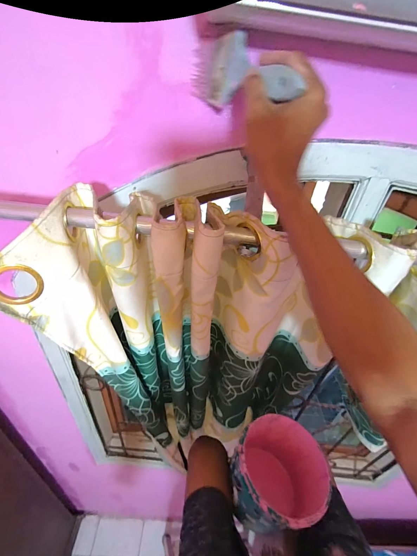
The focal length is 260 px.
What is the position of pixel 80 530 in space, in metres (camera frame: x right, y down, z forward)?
(-0.850, 1.677, 1.706)

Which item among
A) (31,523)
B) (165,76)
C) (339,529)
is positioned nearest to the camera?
(165,76)

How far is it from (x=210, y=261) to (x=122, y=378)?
0.279 metres

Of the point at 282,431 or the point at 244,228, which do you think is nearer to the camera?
the point at 244,228

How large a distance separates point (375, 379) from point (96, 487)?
2.207m

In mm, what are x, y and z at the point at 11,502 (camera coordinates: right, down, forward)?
(-782, 893, 1021)

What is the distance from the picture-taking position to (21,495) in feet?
3.533

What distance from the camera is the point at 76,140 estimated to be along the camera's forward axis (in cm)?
40.1

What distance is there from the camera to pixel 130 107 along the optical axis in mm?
371

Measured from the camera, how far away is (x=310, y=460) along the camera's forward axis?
506 millimetres

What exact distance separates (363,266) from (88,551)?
2.448 m

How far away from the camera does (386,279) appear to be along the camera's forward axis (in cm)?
32.1

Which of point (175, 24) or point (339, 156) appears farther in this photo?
point (339, 156)

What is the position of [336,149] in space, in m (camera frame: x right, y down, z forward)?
(0.192, -0.194, 0.385)

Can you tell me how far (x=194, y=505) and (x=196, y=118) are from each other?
0.650 metres

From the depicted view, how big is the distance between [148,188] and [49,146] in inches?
6.32

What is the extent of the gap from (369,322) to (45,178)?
510 millimetres

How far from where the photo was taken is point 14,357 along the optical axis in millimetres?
1629

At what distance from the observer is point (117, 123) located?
15.12 inches

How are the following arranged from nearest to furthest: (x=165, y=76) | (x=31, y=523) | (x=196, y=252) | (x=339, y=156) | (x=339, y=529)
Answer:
(x=196, y=252) → (x=165, y=76) → (x=339, y=156) → (x=339, y=529) → (x=31, y=523)

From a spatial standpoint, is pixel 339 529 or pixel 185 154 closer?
pixel 185 154

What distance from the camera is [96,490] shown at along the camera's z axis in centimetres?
174.0

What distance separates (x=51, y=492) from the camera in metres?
1.325
